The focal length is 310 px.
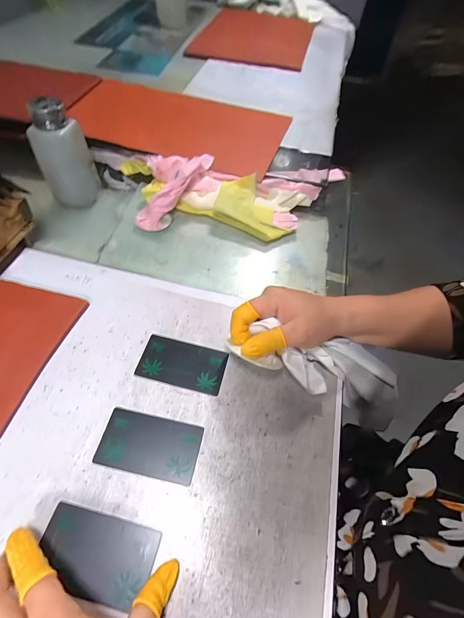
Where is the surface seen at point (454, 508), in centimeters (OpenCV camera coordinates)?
(11.7, 10.5, 16.5)

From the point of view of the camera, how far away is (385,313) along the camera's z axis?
0.317m

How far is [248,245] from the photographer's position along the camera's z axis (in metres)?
0.437

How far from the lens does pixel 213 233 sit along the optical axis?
0.443 m

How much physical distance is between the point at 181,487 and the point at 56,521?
9.7 centimetres

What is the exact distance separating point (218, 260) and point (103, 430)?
23.9cm

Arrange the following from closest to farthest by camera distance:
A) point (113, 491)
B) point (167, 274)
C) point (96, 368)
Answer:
point (113, 491) < point (96, 368) < point (167, 274)

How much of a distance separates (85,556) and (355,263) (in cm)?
156.7

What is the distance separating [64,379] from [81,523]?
126mm

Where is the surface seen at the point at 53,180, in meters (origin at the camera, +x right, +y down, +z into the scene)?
(-0.244, -0.175, 0.427)

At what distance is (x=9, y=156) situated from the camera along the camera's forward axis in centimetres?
59.0

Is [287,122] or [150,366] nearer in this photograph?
[150,366]

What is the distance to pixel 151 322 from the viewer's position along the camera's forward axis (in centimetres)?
34.9

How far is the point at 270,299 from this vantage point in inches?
11.33

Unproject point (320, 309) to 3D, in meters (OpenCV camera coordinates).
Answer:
(0.081, 0.001, 0.287)

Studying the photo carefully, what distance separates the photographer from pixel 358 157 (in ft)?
3.212

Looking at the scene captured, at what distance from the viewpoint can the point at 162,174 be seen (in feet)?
1.621

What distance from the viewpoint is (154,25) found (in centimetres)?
89.2

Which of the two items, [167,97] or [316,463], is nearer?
[316,463]

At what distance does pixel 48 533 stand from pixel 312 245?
0.421 m

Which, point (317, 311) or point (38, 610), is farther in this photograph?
point (317, 311)

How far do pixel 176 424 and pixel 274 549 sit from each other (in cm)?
12.4

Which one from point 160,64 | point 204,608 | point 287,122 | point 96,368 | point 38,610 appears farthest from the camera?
point 160,64
